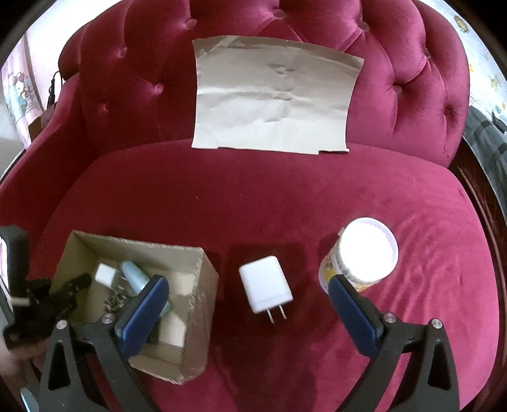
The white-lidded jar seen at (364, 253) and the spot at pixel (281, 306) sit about 4.0 inches from each other.
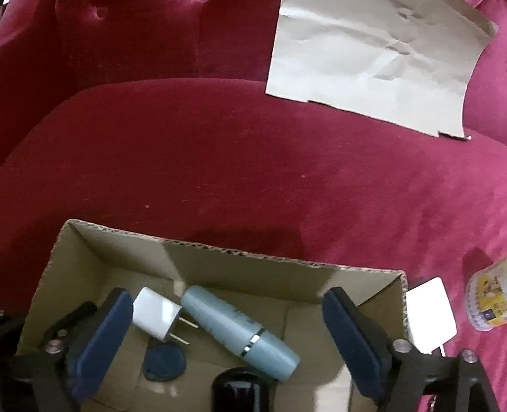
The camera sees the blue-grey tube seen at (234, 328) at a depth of 5.9 inches.
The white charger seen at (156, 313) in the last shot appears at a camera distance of 5.9 inches.
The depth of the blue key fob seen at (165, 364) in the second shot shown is 5.9 inches.
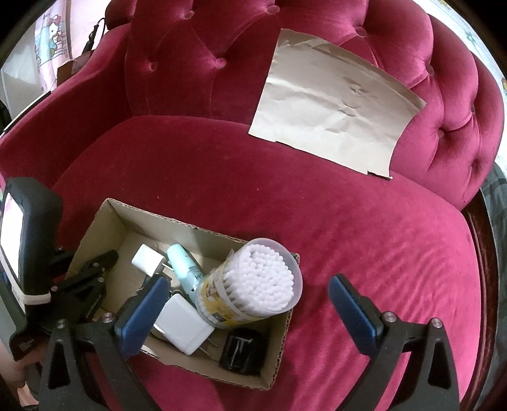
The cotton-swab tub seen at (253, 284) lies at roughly 4.8 inches from the camera.
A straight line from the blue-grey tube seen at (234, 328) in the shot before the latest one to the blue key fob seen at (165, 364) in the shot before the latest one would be 2.2 inches long.
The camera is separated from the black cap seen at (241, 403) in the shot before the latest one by 4.5 inches.
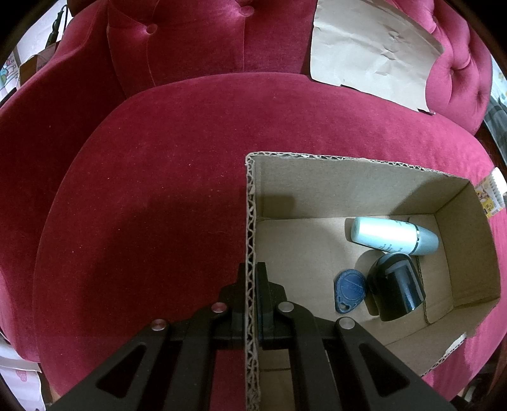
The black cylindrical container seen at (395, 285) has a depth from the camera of 3.5 inches.
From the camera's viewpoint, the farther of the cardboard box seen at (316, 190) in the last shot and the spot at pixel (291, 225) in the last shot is the spot at pixel (291, 225) in the last shot.
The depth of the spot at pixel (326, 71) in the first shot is 9.8 inches.
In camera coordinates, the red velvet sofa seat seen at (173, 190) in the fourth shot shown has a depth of 6.3 inches.
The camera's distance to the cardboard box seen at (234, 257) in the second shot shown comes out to 5.4 inches.
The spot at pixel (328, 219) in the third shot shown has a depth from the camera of 10.1 inches.
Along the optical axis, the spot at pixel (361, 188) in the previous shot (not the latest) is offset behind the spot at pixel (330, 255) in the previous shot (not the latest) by 2.6 inches.
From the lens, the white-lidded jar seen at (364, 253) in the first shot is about 5.4 inches away.
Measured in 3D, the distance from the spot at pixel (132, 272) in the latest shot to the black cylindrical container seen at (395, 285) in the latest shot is 7.3 inches.
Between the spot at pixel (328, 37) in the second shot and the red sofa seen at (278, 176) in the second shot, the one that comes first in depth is the red sofa seen at (278, 176) in the second shot.
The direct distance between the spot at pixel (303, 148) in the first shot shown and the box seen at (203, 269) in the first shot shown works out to 10.9 inches.
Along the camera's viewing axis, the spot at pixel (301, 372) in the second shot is 6.0 inches out.
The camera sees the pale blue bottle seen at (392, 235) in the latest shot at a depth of 4.5 inches.
